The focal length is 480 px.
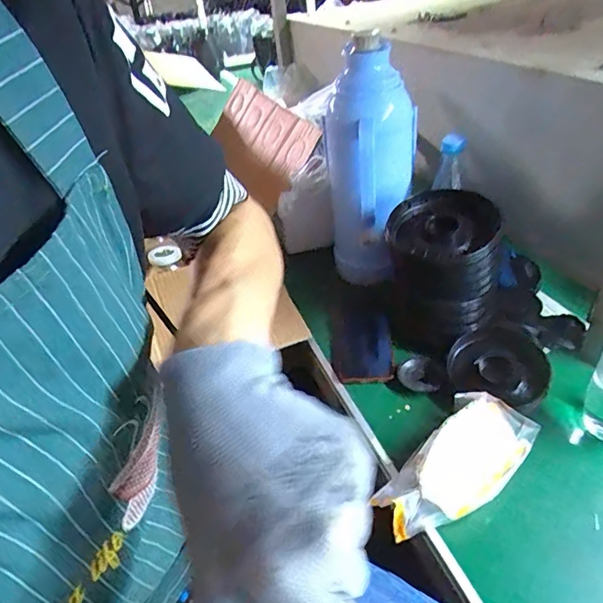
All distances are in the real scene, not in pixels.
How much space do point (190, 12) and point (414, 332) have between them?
2239 millimetres

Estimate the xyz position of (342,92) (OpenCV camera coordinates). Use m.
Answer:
(0.057, -0.291, 0.665)

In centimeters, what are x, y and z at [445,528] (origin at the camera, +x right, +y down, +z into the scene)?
(14.4, 22.8, 48.0)

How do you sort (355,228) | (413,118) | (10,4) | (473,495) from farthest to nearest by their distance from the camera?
(355,228) > (413,118) > (473,495) > (10,4)

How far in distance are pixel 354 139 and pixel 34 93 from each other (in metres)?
0.513

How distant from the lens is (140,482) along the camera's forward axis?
0.951 feet

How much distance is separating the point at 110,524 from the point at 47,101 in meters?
0.223

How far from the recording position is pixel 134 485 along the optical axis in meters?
0.285

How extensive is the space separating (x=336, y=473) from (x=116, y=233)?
0.170m

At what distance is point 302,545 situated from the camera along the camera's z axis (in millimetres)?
177

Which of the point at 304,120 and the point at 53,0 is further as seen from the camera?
the point at 304,120

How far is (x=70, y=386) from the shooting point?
8.63 inches

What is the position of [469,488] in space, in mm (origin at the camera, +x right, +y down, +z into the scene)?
(167, 186, 476)

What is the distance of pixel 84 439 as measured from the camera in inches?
8.89

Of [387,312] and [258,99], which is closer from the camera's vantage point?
[387,312]

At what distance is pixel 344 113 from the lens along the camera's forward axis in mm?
672

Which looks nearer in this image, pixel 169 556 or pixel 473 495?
pixel 169 556

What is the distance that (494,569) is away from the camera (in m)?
0.456

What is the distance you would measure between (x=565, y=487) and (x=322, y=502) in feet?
1.482

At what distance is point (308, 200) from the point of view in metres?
0.850

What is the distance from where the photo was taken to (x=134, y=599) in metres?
0.303

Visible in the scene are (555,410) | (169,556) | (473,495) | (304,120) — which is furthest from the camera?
(304,120)

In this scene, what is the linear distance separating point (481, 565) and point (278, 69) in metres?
1.312
